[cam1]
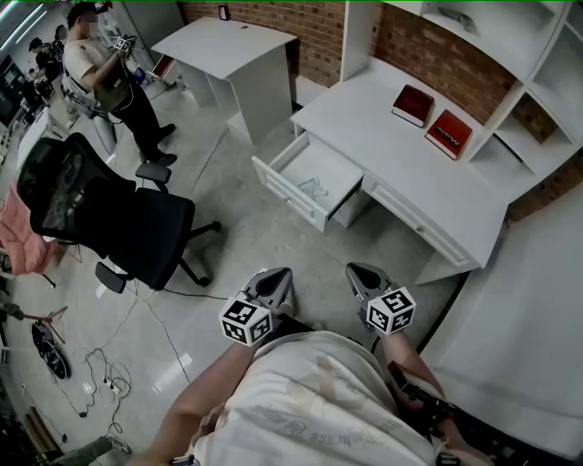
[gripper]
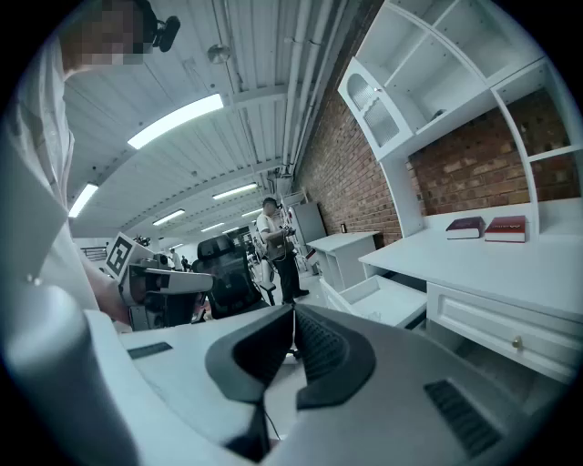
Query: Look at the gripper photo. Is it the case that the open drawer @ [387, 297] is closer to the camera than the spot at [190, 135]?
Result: Yes
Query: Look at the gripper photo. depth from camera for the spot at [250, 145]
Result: 2.3m
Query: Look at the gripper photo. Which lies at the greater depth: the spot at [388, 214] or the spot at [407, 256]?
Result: The spot at [388, 214]
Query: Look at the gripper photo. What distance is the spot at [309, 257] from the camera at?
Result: 2.1m
